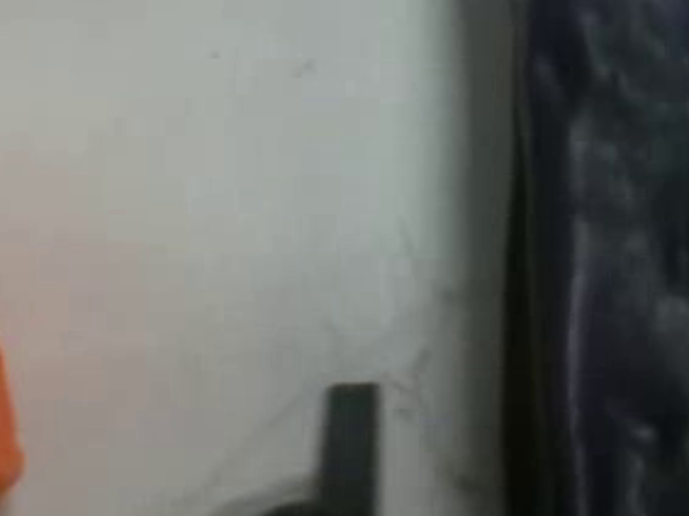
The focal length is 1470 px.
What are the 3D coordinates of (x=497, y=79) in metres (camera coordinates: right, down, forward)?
(0.024, -0.029, 0.232)

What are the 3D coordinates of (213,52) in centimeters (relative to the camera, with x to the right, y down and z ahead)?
(-2.1, -3.3, 23.4)

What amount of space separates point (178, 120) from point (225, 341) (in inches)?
1.42

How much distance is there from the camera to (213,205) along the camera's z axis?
0.23 metres

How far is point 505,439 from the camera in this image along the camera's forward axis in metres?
0.22

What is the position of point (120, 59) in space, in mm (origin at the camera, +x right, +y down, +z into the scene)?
(-35, -31, 233)

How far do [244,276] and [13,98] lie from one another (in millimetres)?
46

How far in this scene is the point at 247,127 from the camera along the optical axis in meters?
0.23

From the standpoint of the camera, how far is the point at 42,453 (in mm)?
220

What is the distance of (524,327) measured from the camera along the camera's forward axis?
21.8 centimetres

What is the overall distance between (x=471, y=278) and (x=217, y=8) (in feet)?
0.20

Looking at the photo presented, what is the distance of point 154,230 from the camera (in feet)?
0.75

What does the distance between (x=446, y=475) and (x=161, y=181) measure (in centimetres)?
6.3

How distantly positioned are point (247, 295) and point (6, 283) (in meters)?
0.04

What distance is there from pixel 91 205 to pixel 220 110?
2.5 cm

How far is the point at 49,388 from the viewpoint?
0.22 m

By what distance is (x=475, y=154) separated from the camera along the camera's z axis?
229 mm

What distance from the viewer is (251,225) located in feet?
0.75
